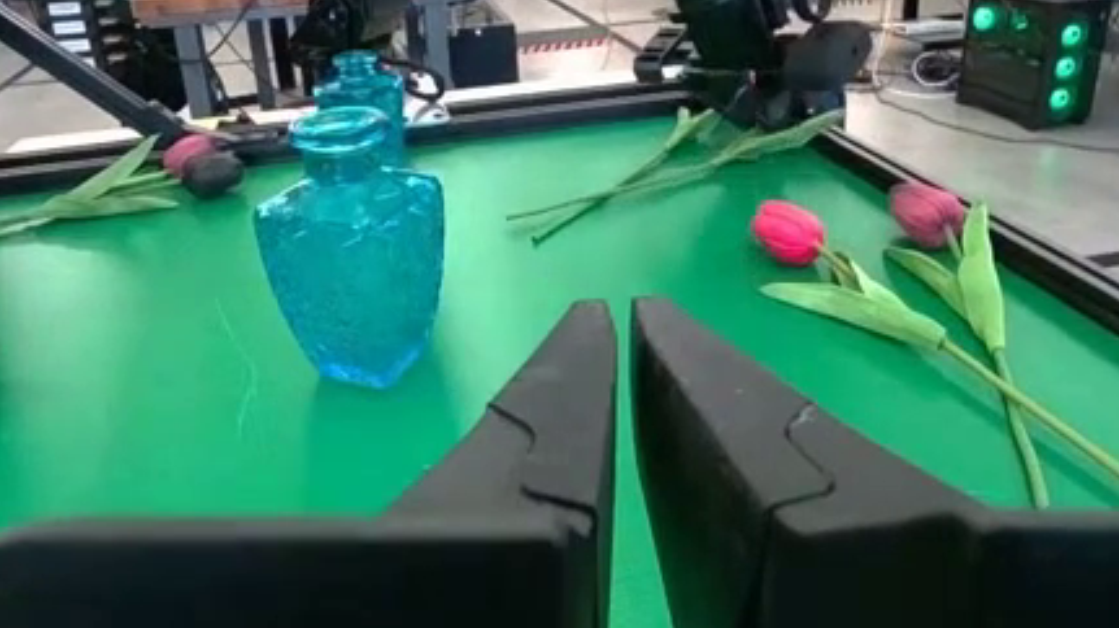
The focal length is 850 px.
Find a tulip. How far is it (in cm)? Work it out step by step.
Location: (790, 232)
Edge pixels: (757, 218), (822, 250)
Size in the image = sqrt((822 - 757)^2 + (250 - 218)^2) = 72 px
Actual size: about 4.1 cm
Depth = focal length * actual size / size in the image = 850 * 4.1 / 72 = 48.4 cm
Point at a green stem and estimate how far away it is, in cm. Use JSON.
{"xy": [1013, 395], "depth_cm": 35.7}
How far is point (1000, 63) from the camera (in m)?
3.28
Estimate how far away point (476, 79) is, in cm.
272.3
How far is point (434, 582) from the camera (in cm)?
3.5
